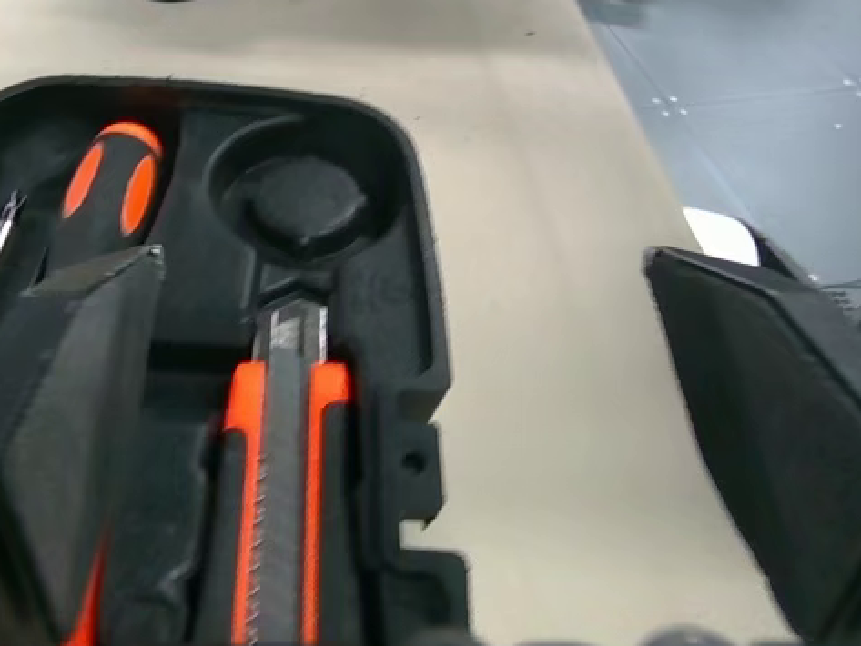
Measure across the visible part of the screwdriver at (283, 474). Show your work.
Physical size ≈ 2.4 cm
Edges: (221, 466), (324, 480)
Size in pixels = √((324 − 221)² + (480 − 466)²) = 104 px
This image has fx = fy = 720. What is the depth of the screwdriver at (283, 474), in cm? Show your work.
Distance = focal length × physical size / size in pixels = 720 × 2.4 / 104 = 16.6 cm
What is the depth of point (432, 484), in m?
0.153
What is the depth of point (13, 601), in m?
0.068
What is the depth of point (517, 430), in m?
0.195
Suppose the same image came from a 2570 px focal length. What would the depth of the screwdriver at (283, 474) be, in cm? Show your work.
Distance = focal length × physical size / size in pixels = 2570 × 2.4 / 104 = 59.3 cm
